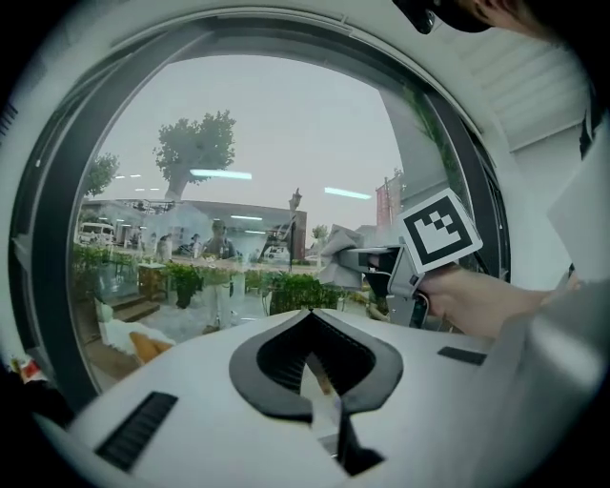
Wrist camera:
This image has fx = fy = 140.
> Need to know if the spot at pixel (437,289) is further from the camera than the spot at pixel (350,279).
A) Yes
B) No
B) No
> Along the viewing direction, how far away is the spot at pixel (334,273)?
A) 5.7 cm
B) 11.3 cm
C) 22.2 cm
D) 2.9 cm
C) 22.2 cm
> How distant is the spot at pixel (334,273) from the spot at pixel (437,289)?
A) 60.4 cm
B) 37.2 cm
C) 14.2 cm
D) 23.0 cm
C) 14.2 cm
